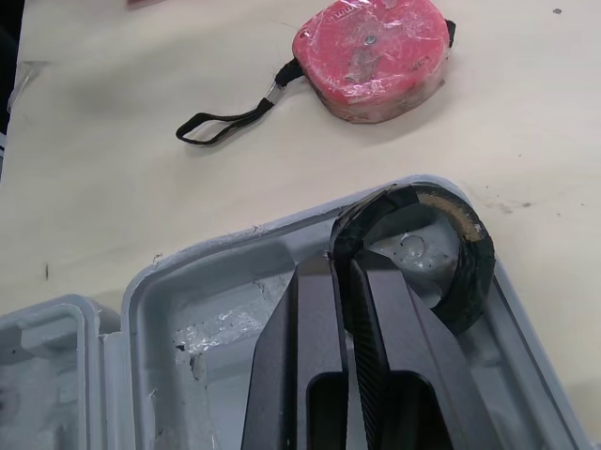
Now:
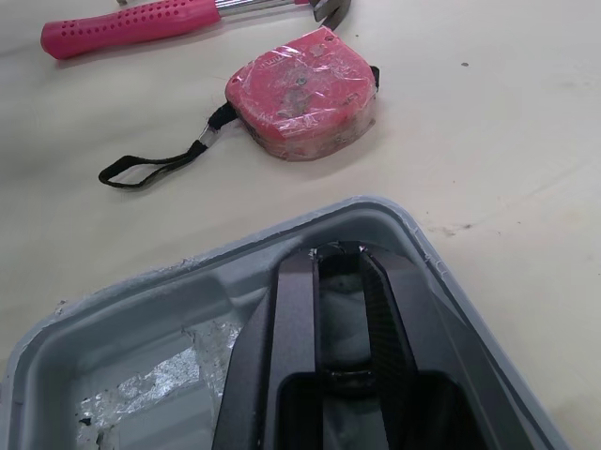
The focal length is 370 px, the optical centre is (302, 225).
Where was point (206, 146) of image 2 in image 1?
[272, 103]
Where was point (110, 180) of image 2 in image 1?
[185, 136]
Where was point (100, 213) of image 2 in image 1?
[179, 167]
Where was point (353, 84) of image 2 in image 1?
[425, 45]
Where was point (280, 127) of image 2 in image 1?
[346, 93]
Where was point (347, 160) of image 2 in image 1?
[412, 126]
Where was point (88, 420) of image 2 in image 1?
[182, 347]
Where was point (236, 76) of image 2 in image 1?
[303, 30]
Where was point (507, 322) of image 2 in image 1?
[549, 305]
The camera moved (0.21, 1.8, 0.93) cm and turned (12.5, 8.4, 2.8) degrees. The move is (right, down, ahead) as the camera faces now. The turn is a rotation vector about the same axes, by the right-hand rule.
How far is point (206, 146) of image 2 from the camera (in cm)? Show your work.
Same point in image 1: (272, 103)
Lens distortion: small
Without the rotation = (272, 103) rotated by (-12.5, -8.4, -2.8) degrees = (215, 189)
Disparity in y = 189 - 146 = 43 px
Pixels from centre = 189 - 225 = -36 px
Depth = (focal length * move down - pixels from centre * move ahead) / disparity = (370 * 1.8 - (-36) * 0.93) / 43 = (666 - (-33.48)) / 43 = 699.48 / 43 = 16.3 cm
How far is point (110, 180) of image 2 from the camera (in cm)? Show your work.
Same point in image 1: (185, 136)
Lens distortion: small
Without the rotation = (185, 136) rotated by (-12.5, -8.4, -2.8) degrees = (124, 223)
Disparity in y = 223 - 180 = 43 px
Pixels from centre = 223 - 225 = -2 px
Depth = (focal length * move down - pixels from centre * move ahead) / disparity = (370 * 1.8 - (-2) * 0.93) / 43 = (666 - (-1.86)) / 43 = 667.86 / 43 = 15.5 cm
